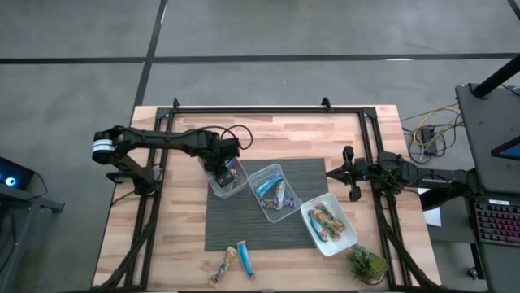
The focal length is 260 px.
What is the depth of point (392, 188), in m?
0.900
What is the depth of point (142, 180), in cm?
88.4
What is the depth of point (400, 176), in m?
0.844
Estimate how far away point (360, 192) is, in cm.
83.0
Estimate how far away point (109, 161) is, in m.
0.684
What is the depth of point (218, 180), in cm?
87.3
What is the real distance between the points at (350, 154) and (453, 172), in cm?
32.7
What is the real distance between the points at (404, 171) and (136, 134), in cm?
82.2
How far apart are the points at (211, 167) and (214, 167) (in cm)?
0.8
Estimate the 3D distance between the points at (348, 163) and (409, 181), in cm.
19.8
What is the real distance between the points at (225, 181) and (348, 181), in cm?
40.8
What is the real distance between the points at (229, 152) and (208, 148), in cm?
7.6
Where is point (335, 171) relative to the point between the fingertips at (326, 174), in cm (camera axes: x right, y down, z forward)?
2.8, -1.2, -0.9
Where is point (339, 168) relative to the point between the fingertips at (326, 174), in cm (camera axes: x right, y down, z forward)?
4.2, -2.0, -0.9
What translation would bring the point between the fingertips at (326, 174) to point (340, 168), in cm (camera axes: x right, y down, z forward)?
4.8, -2.3, -1.0
